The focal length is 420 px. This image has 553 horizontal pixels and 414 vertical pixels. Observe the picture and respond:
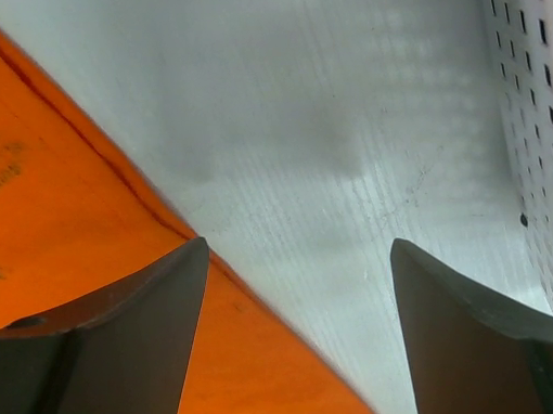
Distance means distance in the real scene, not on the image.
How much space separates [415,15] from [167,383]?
0.474 ft

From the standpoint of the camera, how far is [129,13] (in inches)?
5.81

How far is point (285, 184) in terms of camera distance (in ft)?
0.59

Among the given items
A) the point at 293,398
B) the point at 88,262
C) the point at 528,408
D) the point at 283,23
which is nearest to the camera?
the point at 528,408

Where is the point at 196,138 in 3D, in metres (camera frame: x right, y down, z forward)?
(-0.032, -0.027, 0.169)

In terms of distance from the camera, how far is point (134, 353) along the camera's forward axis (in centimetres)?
8.9

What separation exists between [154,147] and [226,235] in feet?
0.16

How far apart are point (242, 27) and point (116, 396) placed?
12.3 cm

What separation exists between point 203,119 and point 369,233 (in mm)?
89

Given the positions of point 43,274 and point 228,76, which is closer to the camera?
point 228,76

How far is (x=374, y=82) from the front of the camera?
6.32 inches

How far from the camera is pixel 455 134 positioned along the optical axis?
0.562 feet

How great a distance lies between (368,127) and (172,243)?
9.8cm

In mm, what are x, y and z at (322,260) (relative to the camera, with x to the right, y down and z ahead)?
(22, 25, 199)

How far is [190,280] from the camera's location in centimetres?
12.8

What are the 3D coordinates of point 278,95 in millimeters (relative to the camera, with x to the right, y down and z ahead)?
(1, -43, 162)

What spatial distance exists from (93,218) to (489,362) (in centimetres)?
16.0

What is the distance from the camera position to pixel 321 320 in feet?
0.71

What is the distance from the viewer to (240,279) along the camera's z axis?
20.1cm

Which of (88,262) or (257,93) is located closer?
(257,93)

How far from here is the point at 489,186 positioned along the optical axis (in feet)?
0.60

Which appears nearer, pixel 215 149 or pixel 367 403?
pixel 215 149

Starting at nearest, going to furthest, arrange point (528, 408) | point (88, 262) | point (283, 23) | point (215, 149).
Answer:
1. point (528, 408)
2. point (283, 23)
3. point (215, 149)
4. point (88, 262)
